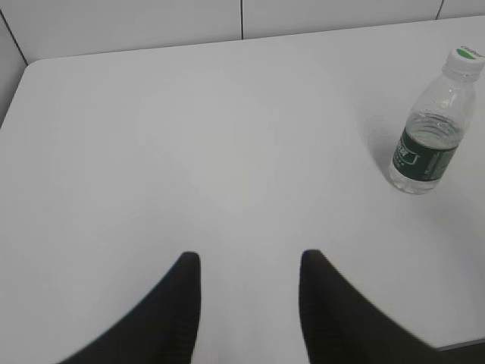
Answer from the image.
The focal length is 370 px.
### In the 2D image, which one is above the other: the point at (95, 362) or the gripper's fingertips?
The gripper's fingertips

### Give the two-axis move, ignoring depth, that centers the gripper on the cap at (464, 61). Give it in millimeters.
Right by 189 millimetres, up by 48 millimetres

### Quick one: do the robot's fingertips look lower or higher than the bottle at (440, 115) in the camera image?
Lower

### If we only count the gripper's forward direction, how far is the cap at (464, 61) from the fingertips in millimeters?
243 millimetres

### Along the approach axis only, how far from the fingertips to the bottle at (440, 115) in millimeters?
235 millimetres

